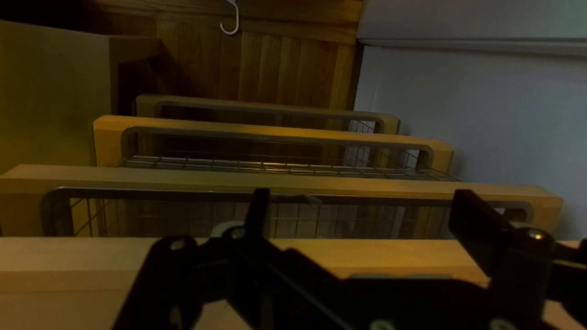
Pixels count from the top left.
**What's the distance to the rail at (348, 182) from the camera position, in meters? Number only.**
0.361

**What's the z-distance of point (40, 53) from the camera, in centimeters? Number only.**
64.9

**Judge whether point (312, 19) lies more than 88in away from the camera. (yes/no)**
No

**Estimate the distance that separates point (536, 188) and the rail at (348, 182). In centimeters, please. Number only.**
25.2

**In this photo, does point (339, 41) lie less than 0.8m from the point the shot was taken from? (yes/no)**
No

